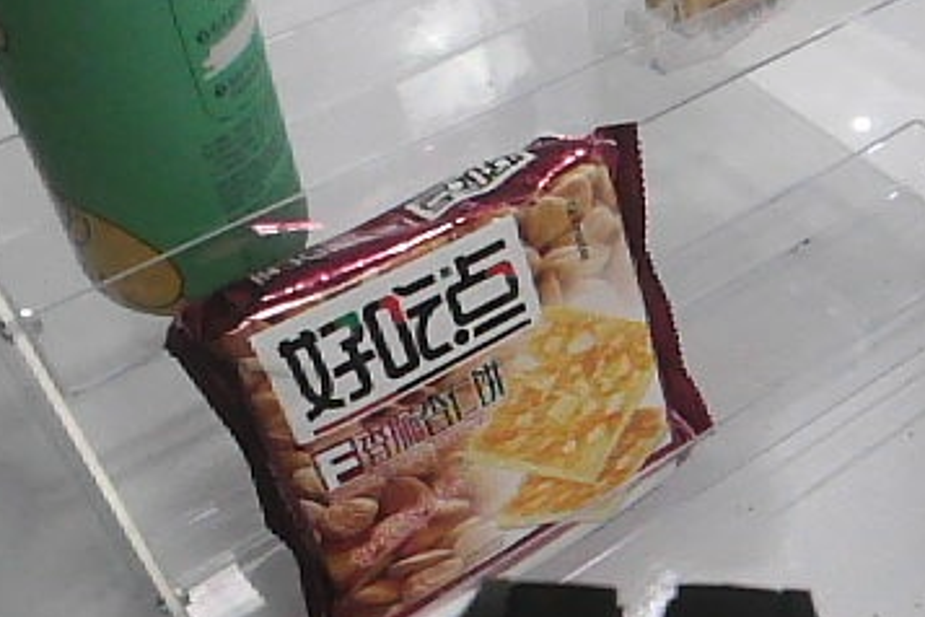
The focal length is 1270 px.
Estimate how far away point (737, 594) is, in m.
0.112
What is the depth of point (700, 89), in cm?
43.6
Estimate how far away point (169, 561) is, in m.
0.428
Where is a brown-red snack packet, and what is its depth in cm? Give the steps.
Pixel: (452, 382)
Endpoints: (258, 484), (658, 288)
Size in pixels = √((658 − 258)² + (484 − 288)²) = 445 px
Physical size ≈ 13.6 cm
Distance = focal length × physical size / size in pixels = 1270 × 13.6 / 445 = 38.8 cm
